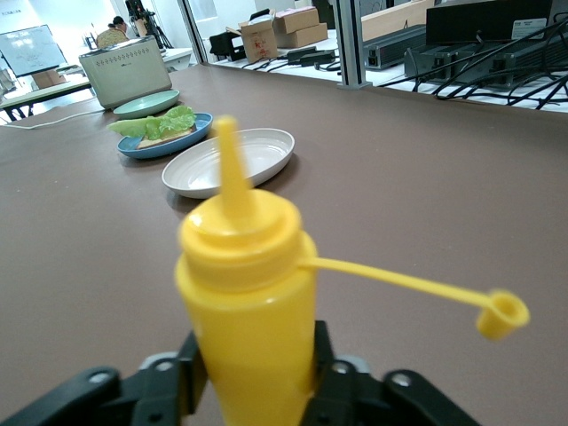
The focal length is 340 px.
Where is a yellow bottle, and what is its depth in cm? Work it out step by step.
Position in the image: (249, 297)
Opposite edges: (176, 270), (315, 273)
Span in pixels = sqrt((315 - 176)^2 + (273 - 270)^2) = 139 px
Real span ≈ 4.0 cm
Depth = focal length * real span / span in pixels = 340 * 4.0 / 139 = 9.8 cm
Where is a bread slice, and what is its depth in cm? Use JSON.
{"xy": [146, 142], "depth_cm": 66.7}
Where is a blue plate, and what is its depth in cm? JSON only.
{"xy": [127, 145], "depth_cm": 67.2}
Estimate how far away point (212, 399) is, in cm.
21.9
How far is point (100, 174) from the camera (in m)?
0.64
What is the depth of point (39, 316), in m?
0.33
